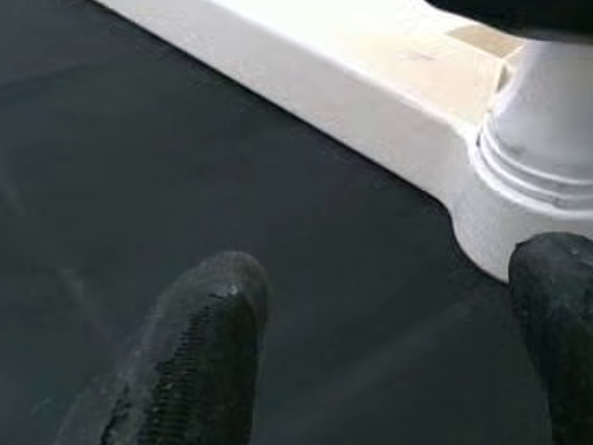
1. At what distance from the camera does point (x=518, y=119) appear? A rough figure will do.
7 inches
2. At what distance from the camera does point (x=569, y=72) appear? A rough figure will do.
7 inches
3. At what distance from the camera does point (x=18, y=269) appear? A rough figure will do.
8 inches
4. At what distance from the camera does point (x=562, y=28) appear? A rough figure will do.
6 inches
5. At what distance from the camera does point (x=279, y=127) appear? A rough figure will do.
11 inches
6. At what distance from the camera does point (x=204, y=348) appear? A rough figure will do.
3 inches
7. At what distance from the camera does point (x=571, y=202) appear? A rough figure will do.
8 inches
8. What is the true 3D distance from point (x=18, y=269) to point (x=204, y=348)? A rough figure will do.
6 inches
